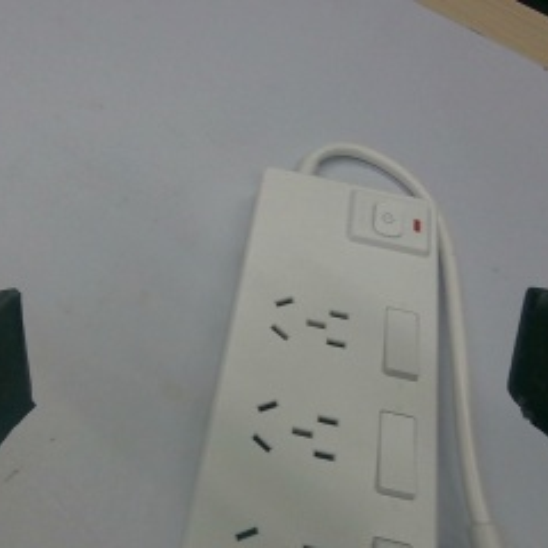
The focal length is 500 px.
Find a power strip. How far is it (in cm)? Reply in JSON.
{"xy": [316, 476], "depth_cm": 17.7}
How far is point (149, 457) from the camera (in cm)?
19.8
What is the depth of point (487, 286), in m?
0.25
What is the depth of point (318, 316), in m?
0.21
